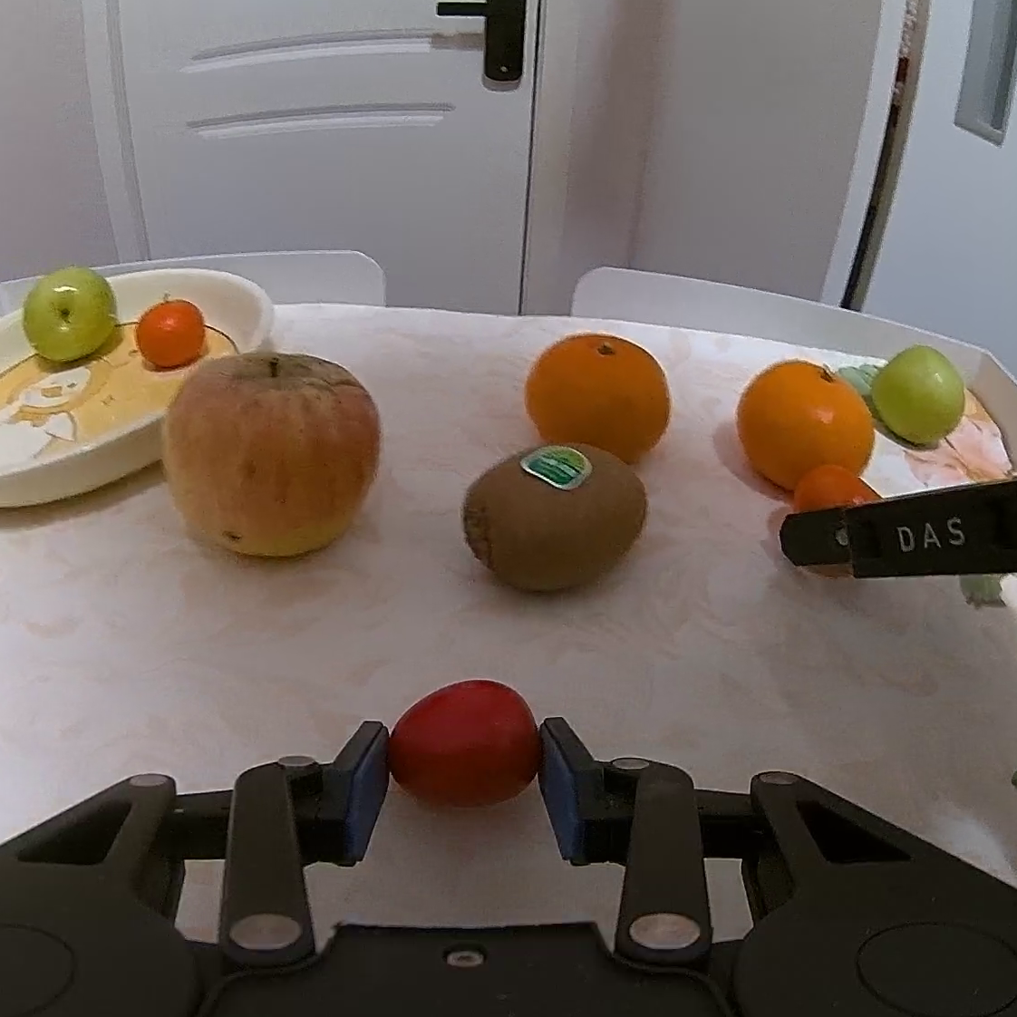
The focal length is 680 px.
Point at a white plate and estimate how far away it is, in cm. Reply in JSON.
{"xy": [74, 428], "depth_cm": 26.9}
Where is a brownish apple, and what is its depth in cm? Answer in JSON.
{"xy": [271, 440], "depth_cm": 18.0}
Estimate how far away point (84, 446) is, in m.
0.211
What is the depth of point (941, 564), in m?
0.116
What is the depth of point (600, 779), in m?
0.107
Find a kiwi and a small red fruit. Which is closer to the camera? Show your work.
Kiwi: pixel (557, 530), depth ≈ 19.4 cm
Small red fruit: pixel (462, 747), depth ≈ 13.8 cm
Compare the depths: 13.8 < 19.4
Closer to the camera: small red fruit
